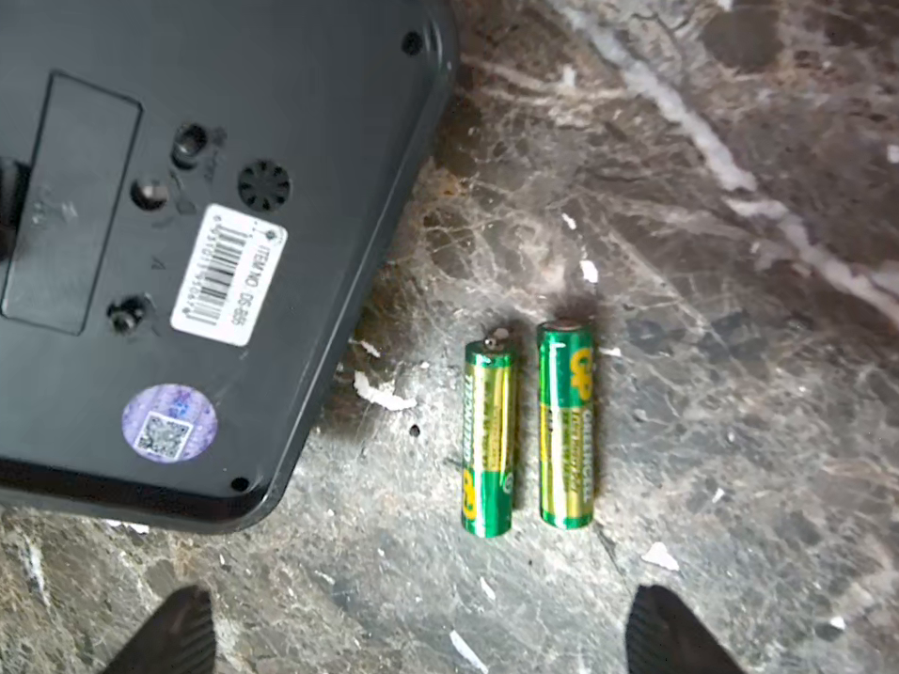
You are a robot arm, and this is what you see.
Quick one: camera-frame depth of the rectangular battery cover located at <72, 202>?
14.1 centimetres, roughly.
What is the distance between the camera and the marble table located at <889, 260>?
Estimated at 13.4 centimetres.
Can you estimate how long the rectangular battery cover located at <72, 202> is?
around 5.4 centimetres
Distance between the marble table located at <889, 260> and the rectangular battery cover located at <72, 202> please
Best guess: 17.7 centimetres.
